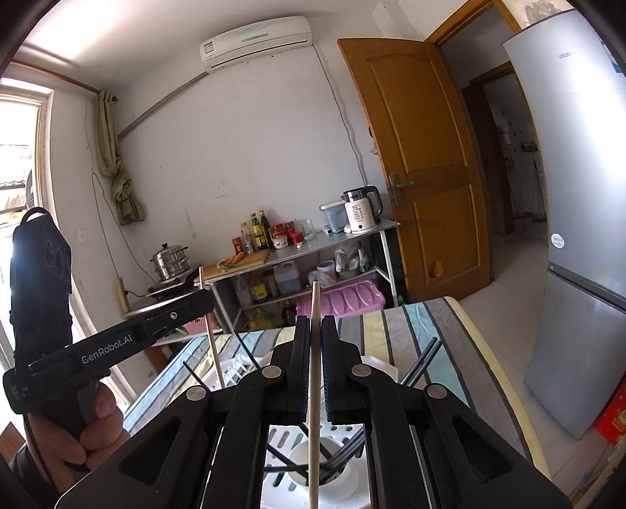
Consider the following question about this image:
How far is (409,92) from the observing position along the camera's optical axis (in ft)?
3.98

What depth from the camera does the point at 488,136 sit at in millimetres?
2121

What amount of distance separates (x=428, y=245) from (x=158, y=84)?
8.098 feet

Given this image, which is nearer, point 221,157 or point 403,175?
point 403,175

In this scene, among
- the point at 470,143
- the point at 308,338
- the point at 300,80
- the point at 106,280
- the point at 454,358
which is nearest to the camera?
the point at 308,338

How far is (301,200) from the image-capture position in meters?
1.68

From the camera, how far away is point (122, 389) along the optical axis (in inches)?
40.86

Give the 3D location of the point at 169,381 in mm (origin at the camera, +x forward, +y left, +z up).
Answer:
(471, 359, -315)

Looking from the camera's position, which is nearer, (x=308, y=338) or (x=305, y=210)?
(x=308, y=338)

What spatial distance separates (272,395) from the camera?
2.65 inches

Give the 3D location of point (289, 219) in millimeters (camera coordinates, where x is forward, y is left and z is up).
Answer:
(1697, 164, 249)

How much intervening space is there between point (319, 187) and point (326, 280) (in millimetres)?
647

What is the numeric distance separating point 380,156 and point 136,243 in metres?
1.90

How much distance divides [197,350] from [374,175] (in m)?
1.59

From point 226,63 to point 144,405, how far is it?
2075 mm

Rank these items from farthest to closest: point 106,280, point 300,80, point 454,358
1. point 300,80
2. point 106,280
3. point 454,358

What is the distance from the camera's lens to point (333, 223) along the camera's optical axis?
5.027 ft

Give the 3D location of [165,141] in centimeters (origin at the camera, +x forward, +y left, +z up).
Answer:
(149.2, 114.5, 88.5)

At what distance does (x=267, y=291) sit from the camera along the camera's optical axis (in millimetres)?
1658

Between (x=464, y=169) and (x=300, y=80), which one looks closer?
(x=464, y=169)

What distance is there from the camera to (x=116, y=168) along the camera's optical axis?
1.29 metres

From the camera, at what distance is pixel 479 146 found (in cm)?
217.8

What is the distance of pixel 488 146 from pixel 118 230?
12.464ft
